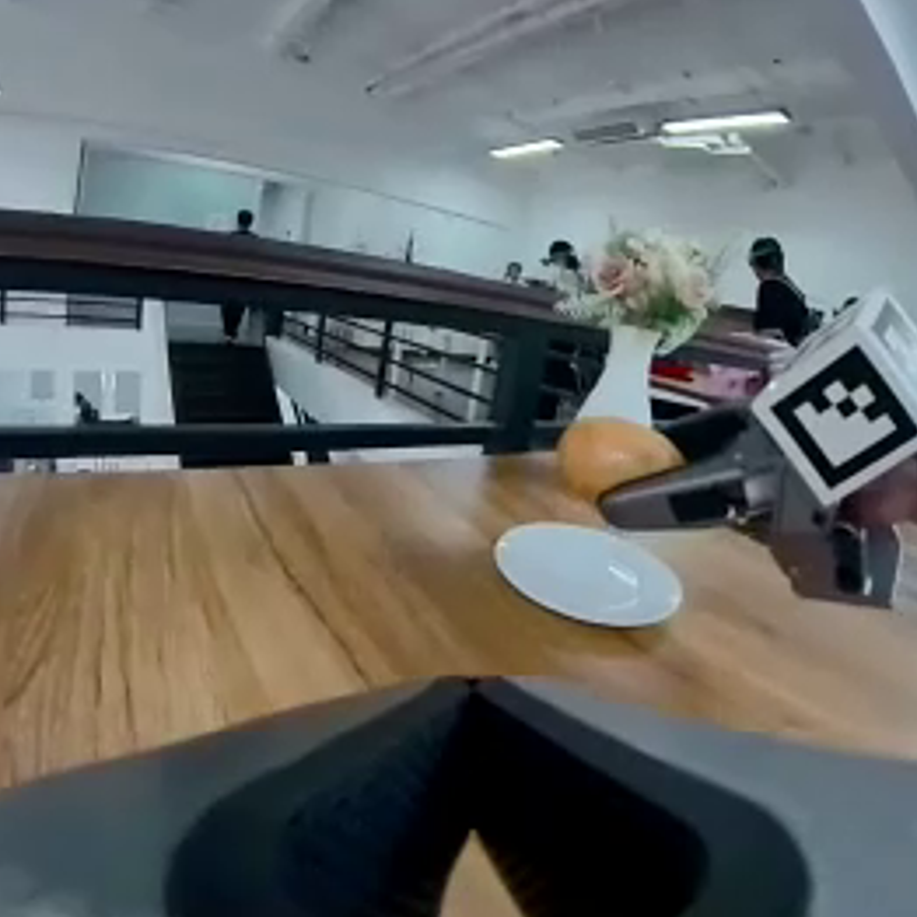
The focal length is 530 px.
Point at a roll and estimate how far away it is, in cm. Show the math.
Pixel: (617, 453)
Endpoints: (557, 472), (654, 433)
Span in the image = sqrt((654 - 557)^2 + (472 - 433)^2) = 105 px
Physical span ≈ 6.9 cm
Depth = focal length * physical span / span in the image = 530 * 6.9 / 105 = 34.8 cm
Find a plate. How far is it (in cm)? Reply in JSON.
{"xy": [586, 572], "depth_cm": 40.9}
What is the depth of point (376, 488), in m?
0.522
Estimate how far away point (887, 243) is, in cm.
364.2
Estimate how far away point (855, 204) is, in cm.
381.0
